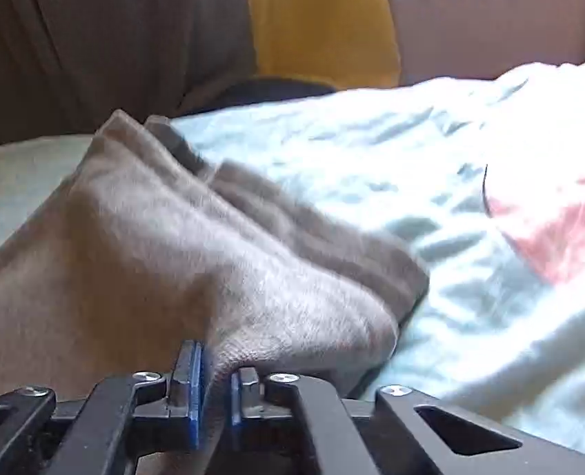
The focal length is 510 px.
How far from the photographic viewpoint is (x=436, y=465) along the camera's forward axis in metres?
0.067

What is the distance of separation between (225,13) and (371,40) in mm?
329

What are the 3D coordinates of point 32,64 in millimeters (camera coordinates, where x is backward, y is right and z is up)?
(-1158, -666, 461)

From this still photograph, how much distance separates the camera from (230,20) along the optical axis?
107.8cm

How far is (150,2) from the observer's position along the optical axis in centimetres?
103.0

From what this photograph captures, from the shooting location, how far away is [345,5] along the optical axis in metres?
1.026

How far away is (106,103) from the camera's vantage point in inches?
47.58

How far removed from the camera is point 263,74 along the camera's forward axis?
1.155 meters

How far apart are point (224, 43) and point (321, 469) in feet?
3.799

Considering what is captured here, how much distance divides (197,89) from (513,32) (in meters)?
0.791

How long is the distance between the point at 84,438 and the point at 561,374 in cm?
15.0

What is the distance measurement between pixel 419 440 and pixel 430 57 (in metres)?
1.247

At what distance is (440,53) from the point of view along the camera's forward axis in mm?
1171

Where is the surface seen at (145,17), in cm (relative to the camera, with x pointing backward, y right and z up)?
(-106.0, -32.1, 50.7)

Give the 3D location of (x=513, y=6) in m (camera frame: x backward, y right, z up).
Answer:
(-1.057, 0.546, 0.541)

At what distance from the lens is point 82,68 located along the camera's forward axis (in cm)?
114.9

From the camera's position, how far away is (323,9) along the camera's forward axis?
103.8 cm

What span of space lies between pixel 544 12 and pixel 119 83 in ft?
3.501
